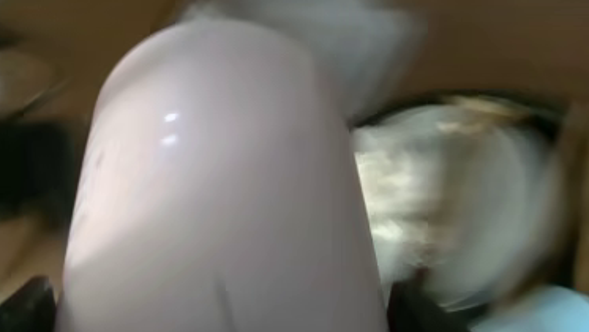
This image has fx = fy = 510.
pixel column 365, row 5 camera range:
56 cm.
depth of pixel column 307, row 116:
10 cm.
pixel column 408, row 181 z-depth:
46 cm.
line length pixel column 288, row 299 to pixel column 307, row 116:
3 cm.
estimated 3D distance, pixel column 210, row 139 to pixel column 237, row 250:
2 cm.
depth reading for pixel column 237, row 250:
8 cm.
